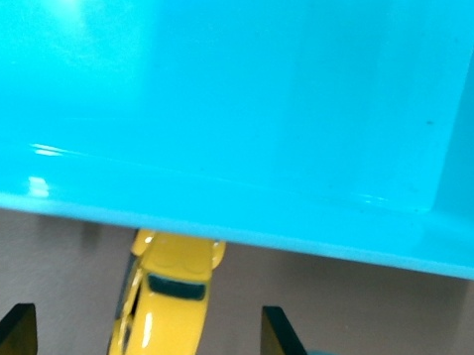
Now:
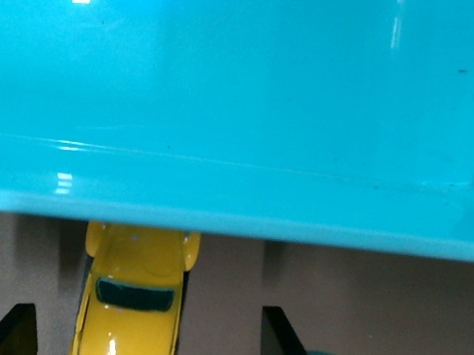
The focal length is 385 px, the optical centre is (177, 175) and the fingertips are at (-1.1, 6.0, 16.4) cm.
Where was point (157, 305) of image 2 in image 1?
[192, 296]
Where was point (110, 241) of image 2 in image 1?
[158, 245]
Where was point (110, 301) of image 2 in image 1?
[157, 291]
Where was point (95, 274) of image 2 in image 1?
[145, 269]
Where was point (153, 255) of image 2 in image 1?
[190, 256]
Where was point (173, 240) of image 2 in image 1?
[206, 245]
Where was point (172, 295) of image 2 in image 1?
[204, 288]
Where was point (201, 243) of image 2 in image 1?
[226, 248]
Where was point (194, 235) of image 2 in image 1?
[222, 242]
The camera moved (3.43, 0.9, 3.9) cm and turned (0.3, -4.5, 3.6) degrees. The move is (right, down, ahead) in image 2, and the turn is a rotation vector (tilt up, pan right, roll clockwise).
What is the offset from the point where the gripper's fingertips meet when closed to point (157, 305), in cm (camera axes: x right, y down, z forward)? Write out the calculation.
In image 1: (192, 296)
Lens distortion: small
With the camera's turn undone = (192, 296) rotated by (-0.3, 4.5, -3.6) degrees = (230, 297)
Shift in x = 230 - 157 = 73 px
Pixels from centre = 230 - 177 = 53 px
Depth = (focal length × move right - pixels from centre × move ahead) / shift = (385 × 3.43 - 53 × 3.9) / 73 = (1320.55 - 206.7) / 73 = 1113.85 / 73 = 15.3 cm
Right of the camera = (x - centre x) × depth / focal length = (157 - 177) × 15.3 / 385 = -0.8 cm
Down from the camera = (y - centre y) × depth / focal length = (305 - 175) × 15.3 / 385 = 5.2 cm
From the fingertips = (right, down, depth) - fingertips = (-0.8, 5.2, 15.3) - (-1.1, 6.0, 16.4) = (0.3, -0.8, -1.1) cm
Between the fingers? yes
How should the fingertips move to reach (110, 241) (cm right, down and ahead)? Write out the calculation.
In image 1: (158, 245)
Lens distortion: small
With the camera's turn undone = (158, 245) rotated by (-0.3, 4.5, -3.6) degrees = (193, 247)
Shift in x = 193 - 110 = 83 px
Pixels from centre = 193 - 177 = 16 px
Depth = (focal length × move right - pixels from centre × move ahead) / shift = (385 × 3.43 - 16 × 3.9) / 83 = (1320.55 - 62.4) / 83 = 1258.15 / 83 = 15.2 cm
Right of the camera = (x - centre x) × depth / focal length = (110 - 177) × 15.2 / 385 = -2.6 cm
Down from the camera = (y - centre y) × depth / focal length = (241 - 175) × 15.2 / 385 = 2.6 cm
From the fingertips = (right, down, depth) - fingertips = (-2.6, 2.6, 15.2) - (-1.1, 6.0, 16.4) = (-1.5, -3.4, -1.2) cm
Between the fingers? no
